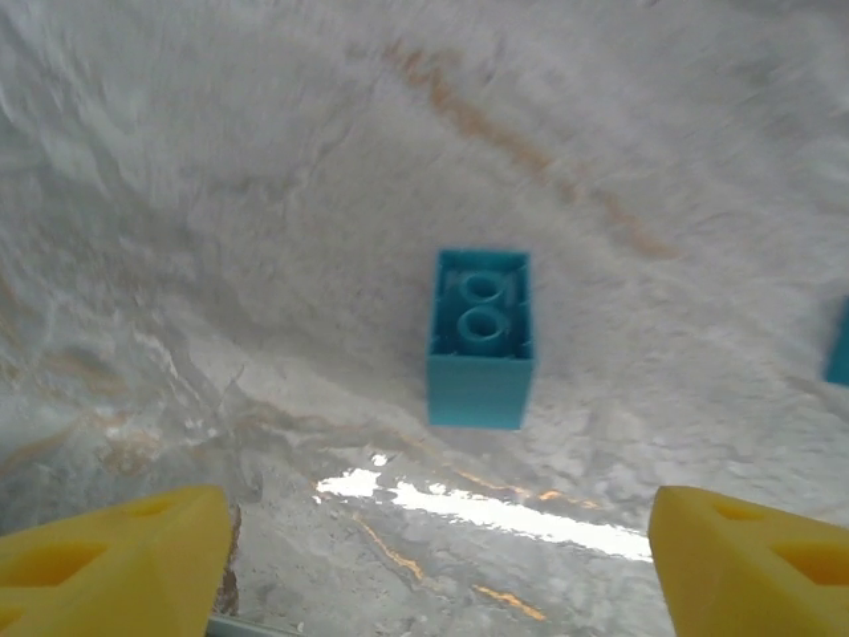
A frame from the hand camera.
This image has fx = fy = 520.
<question>How far is the fingertip position from the light blue rectangular plastic brick @ (482, 357)? Use a full sentence.</question>
<answer>The separation between the fingertips and the light blue rectangular plastic brick @ (482, 357) measures 6.2 cm.</answer>
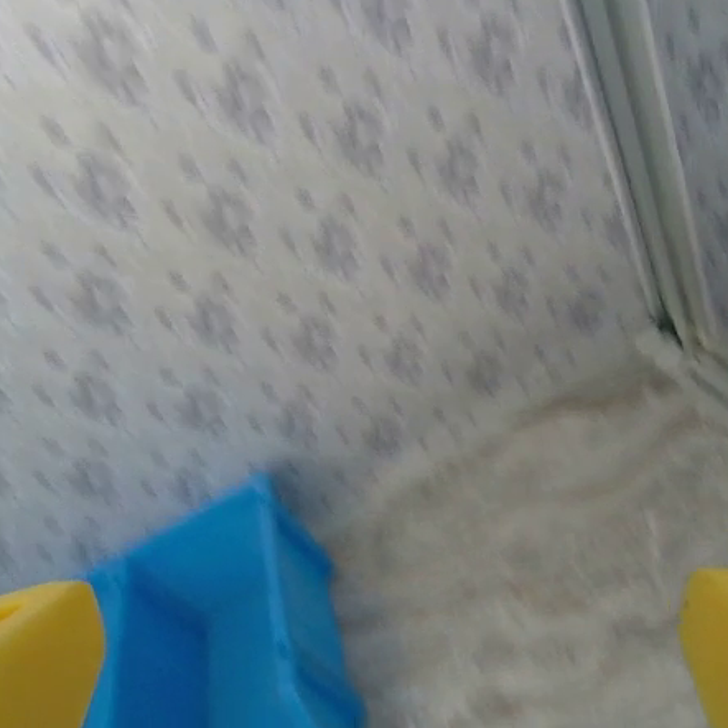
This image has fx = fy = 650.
<question>How far is the fingertip position from the wallpaper @ (200, 224)? Use a full sentence.</question>
<answer>The separation between the fingertips and the wallpaper @ (200, 224) measures 43.1 cm.</answer>
